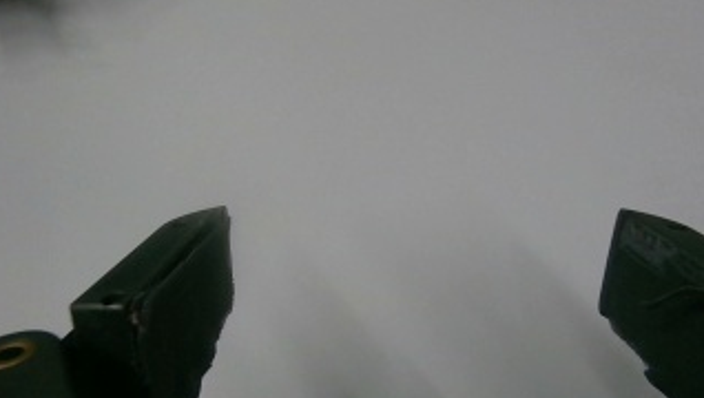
Of the pair pixel 229,166 and pixel 125,82, the one farther out is pixel 125,82.
Measured from the camera, pixel 645,120 is 8.7 inches away.
Measured from the camera, the farther of pixel 353,370 and pixel 603,118 is pixel 603,118.
The distance from the camera to pixel 477,9 comes out to 12.3 inches.
The range from the camera to pixel 366,284 is 6.9 inches.
Going straight from pixel 366,284 to pixel 353,370 covers 1.3 inches.
